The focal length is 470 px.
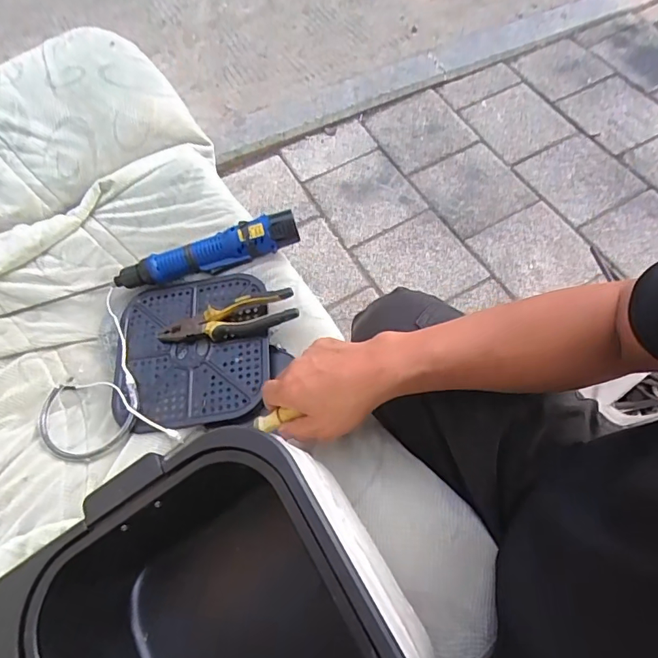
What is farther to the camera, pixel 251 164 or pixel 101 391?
pixel 251 164

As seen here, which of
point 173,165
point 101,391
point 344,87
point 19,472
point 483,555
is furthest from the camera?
point 344,87

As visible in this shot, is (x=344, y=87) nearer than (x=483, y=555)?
No

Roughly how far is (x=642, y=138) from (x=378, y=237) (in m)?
0.773

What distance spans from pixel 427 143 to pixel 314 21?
1.443 ft

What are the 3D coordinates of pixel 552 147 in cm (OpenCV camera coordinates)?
(58.2, -46.6, 125.9)

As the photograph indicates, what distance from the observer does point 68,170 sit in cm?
75.1

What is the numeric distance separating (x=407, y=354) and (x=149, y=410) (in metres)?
0.363

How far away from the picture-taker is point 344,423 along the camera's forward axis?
0.456 meters

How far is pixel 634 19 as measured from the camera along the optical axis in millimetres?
1494

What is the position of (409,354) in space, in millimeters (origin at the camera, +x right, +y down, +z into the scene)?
(73, 23, 425)

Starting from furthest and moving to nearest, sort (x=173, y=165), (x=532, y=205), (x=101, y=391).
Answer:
(x=532, y=205)
(x=173, y=165)
(x=101, y=391)

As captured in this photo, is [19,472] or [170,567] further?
[19,472]

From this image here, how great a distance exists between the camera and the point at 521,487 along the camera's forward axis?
46.0 centimetres

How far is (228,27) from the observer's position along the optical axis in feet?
4.606

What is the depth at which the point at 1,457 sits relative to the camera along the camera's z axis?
0.579 metres

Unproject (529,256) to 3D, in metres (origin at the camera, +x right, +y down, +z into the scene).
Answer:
(0.468, -0.167, 1.114)

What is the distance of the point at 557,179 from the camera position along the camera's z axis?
1.227 metres

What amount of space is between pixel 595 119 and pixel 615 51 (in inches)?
11.15

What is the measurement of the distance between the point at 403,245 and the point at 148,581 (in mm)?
900

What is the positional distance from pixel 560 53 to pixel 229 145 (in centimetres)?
100.6

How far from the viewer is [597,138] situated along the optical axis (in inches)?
50.72

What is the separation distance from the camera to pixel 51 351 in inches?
26.45
